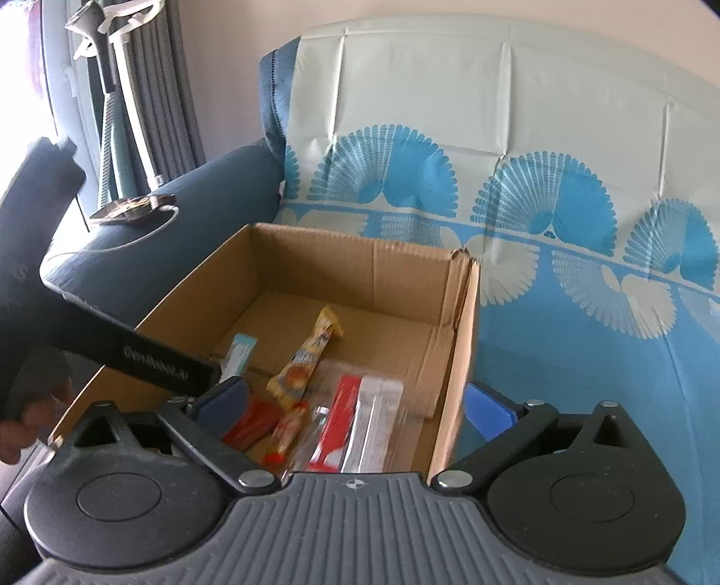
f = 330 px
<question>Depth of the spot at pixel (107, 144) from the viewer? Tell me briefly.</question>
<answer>The depth is 56.4 cm.</answer>
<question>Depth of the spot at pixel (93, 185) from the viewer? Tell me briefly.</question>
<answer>The depth is 80.9 cm.</answer>
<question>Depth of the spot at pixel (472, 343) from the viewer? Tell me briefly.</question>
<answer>The depth is 24.0 cm.</answer>
